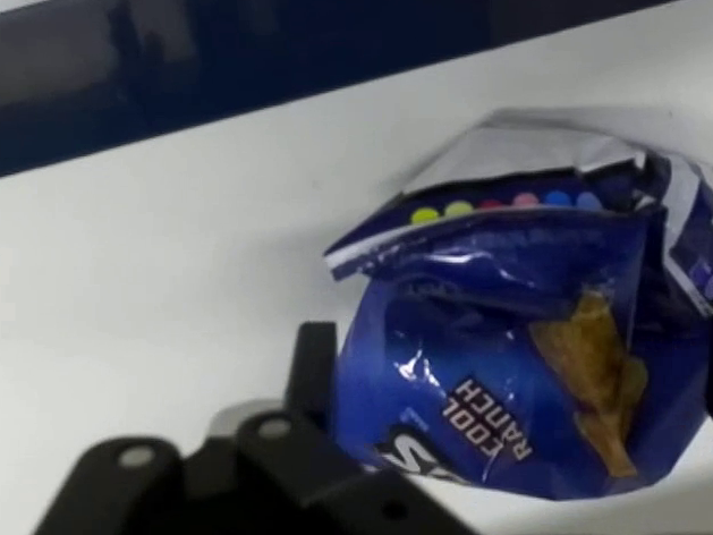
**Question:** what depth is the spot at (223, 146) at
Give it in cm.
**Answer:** 17.6cm

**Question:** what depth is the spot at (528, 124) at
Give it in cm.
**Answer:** 18.6cm

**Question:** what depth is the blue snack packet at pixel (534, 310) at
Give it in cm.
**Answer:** 16.4cm

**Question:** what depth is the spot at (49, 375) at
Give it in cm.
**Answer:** 21.4cm

